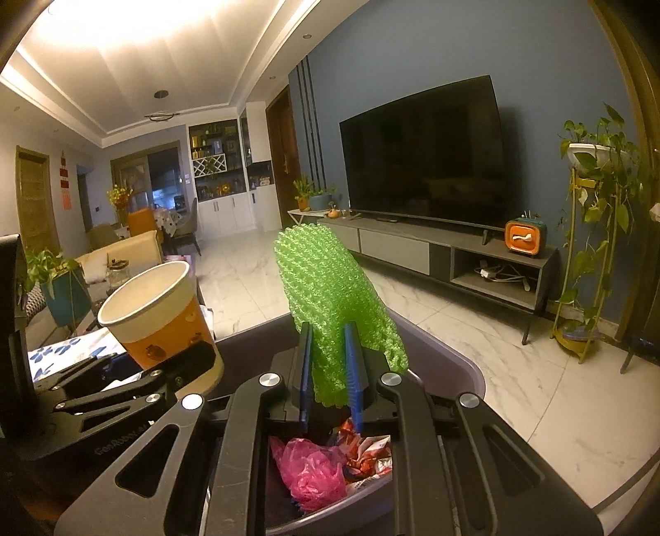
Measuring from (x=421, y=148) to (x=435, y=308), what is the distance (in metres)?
0.981

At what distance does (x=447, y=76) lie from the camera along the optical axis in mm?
1136

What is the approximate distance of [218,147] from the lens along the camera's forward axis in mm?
4244

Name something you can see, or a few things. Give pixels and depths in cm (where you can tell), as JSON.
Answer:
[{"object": "bin", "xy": [454, 363], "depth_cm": 19.2}, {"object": "green foam fruit net", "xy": [334, 297]}, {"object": "TV", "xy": [425, 153], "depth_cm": 139.2}, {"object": "plant stand", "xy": [569, 240]}, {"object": "crumpled pink plastic bag", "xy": [314, 470], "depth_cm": 21.7}, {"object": "long cabinet", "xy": [454, 252], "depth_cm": 118.0}]

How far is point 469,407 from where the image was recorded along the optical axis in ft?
0.194

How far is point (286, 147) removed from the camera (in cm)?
362.0

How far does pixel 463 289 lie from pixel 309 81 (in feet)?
9.403

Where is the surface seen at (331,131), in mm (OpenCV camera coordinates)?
(12, -1478, 2440)

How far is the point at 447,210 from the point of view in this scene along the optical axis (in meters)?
1.402

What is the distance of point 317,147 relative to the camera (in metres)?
2.778

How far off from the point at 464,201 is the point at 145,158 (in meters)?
5.219

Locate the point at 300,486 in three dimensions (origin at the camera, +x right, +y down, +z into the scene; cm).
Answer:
(-3.2, 23.2, 20.0)

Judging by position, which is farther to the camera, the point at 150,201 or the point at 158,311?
the point at 150,201

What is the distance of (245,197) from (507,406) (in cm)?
504.8

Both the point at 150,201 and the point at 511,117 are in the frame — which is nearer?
the point at 511,117

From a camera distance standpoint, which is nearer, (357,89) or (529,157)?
(529,157)

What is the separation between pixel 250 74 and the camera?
2826 mm

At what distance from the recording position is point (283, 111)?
11.042ft
